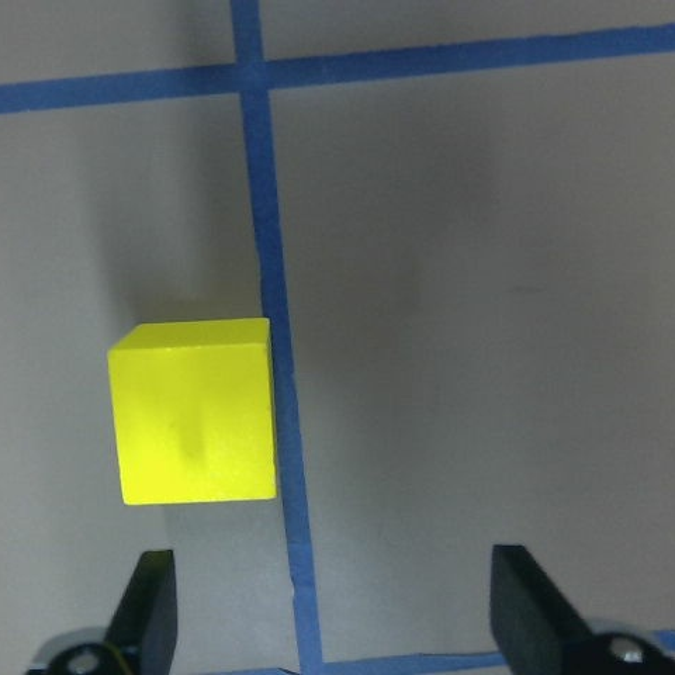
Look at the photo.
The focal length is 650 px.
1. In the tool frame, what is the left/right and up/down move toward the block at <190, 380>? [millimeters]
The gripper should go 41 mm left and 40 mm up.
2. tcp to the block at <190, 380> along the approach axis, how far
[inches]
It's 1.8 in.
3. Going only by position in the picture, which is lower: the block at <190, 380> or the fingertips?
In the picture, the fingertips appear lower than the block at <190, 380>.
